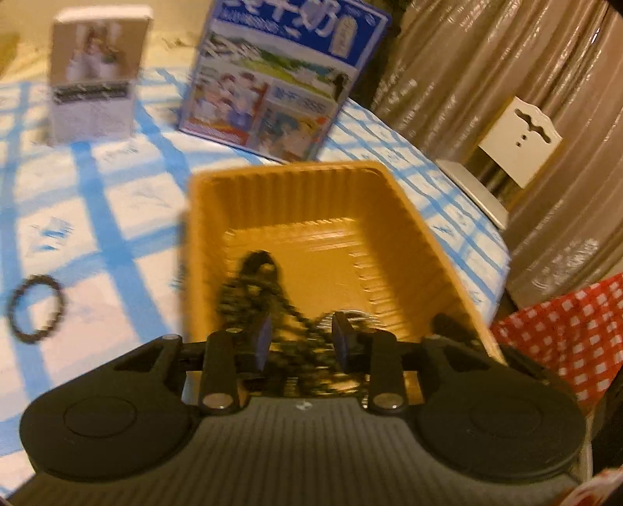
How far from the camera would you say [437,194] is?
2.089ft

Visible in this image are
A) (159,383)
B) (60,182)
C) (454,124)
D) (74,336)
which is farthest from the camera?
(454,124)

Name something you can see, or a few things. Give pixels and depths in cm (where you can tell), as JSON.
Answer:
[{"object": "yellow tray", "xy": [393, 218], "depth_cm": 29.7}, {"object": "beaded bracelet", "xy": [36, 307]}, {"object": "dark beaded necklace", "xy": [268, 311]}]

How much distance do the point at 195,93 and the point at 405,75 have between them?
1.57 meters

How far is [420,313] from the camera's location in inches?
10.13

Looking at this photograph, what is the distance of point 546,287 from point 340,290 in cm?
165.0

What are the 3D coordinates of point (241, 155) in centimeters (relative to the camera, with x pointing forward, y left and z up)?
(40.9, 9.1, 13.4)

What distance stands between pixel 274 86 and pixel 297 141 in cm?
9.3

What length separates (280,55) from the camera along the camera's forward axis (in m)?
0.32

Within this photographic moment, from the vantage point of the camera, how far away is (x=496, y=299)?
43.9cm

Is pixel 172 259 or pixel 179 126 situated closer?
pixel 172 259

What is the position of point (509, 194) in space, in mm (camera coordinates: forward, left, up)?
(1226, -1088, 275)

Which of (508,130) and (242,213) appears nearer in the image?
(242,213)

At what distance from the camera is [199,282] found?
19.3 cm

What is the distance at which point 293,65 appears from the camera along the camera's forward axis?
0.33 metres

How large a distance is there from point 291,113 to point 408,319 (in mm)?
312

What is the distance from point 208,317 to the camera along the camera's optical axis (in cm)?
17.9

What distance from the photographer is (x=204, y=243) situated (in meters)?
0.22
